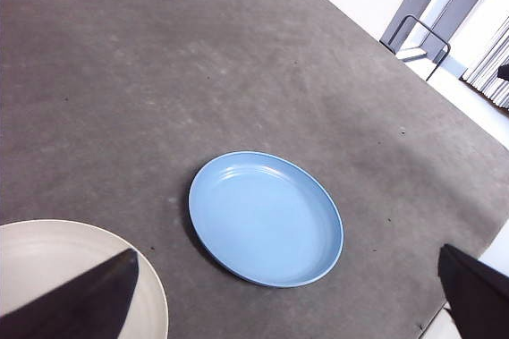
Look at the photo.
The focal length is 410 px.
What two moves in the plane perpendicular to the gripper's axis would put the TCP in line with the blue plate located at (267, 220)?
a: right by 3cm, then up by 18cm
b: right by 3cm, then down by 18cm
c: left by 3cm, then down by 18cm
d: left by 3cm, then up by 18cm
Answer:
c
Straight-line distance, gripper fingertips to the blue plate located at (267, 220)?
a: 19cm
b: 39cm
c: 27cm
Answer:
b
